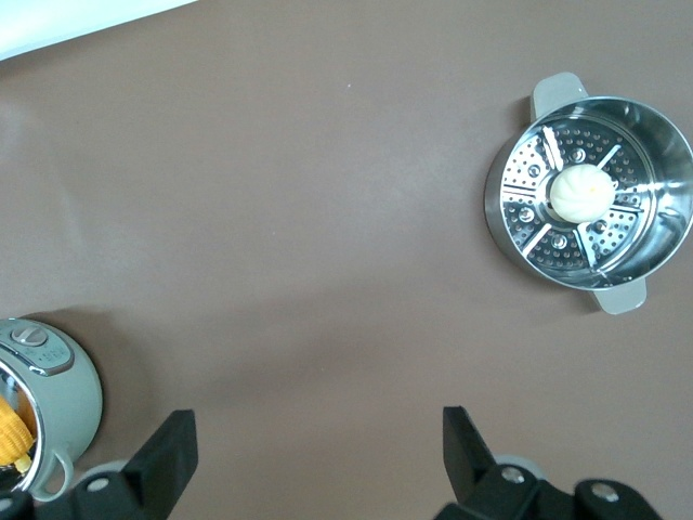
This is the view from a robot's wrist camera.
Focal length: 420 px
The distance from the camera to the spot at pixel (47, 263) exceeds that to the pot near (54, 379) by 0.09 m.
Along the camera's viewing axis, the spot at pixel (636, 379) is 0.59 m out.
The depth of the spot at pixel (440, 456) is 0.62 m.
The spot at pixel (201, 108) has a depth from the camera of 0.60 m.
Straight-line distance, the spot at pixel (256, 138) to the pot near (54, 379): 0.42 m.
